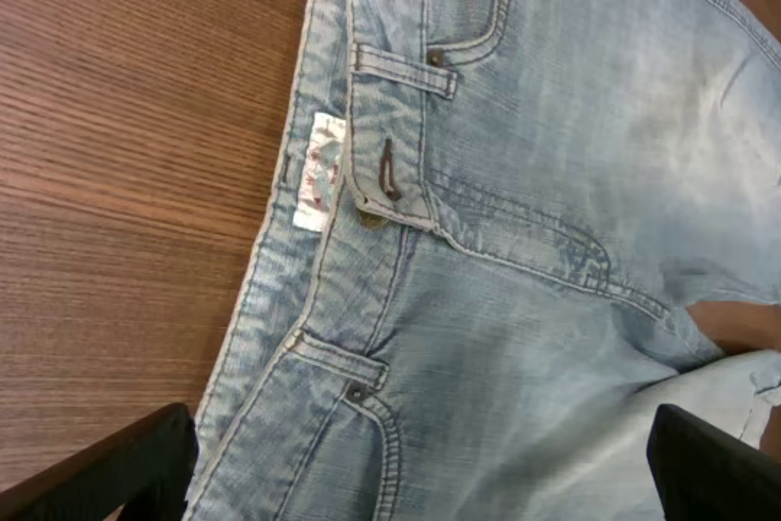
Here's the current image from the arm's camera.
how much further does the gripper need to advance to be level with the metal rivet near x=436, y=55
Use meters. around 0.182 meters
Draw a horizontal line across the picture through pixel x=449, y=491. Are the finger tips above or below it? above
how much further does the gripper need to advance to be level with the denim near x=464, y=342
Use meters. around 0.146 meters
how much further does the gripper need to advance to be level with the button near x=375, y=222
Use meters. around 0.141 meters
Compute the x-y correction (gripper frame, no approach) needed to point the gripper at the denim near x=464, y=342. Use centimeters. 2.2 centimeters right / 8.4 centimeters down
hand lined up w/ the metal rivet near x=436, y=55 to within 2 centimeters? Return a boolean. false
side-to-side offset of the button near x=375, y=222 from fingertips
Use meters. 0.024 meters left
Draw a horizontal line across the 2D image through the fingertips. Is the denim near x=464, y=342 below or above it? above
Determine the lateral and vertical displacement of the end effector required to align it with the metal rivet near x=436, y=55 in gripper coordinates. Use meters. 0.005 meters right / 0.062 meters up
